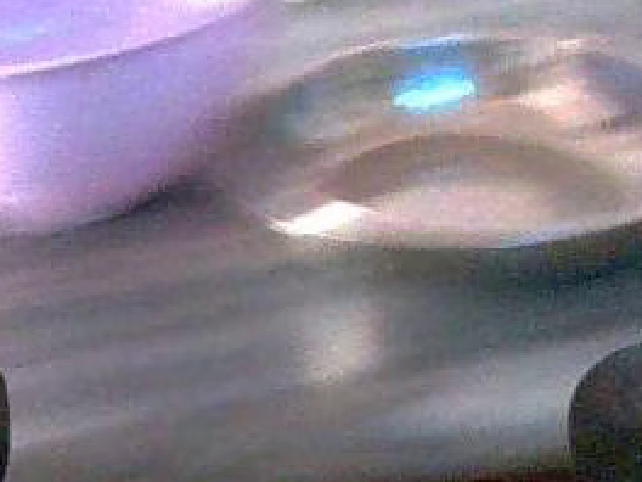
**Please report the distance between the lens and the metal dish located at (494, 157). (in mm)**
Estimated at 308 mm.

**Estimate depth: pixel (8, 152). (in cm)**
I'd say 25.8 cm.

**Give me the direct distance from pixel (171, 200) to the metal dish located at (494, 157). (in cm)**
About 9.8 cm, straight-line.

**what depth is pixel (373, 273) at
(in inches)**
Its depth is about 10.3 in.

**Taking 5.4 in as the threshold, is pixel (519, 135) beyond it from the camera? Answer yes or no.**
yes

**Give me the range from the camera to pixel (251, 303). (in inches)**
That's 9.9 in.

